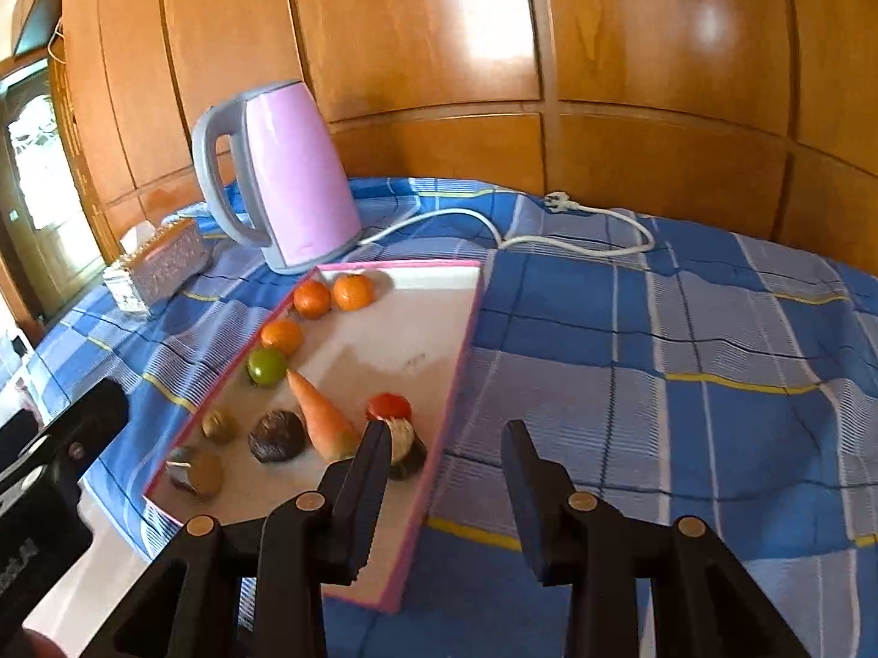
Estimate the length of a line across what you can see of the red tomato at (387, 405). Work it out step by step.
Physical size: about 2.8 cm
Edges: (367, 405), (411, 406)
Size in the image = sqrt((411 - 367)^2 + (406 - 405)^2) = 44 px
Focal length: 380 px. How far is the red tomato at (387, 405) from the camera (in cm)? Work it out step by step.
Depth = focal length * physical size / size in the image = 380 * 2.8 / 44 = 24.2 cm
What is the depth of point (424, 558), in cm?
17.6
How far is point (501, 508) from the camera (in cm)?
19.7
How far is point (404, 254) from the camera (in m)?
0.429
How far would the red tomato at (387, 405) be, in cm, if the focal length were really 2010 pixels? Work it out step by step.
Depth = focal length * physical size / size in the image = 2010 * 2.8 / 44 = 127.9 cm
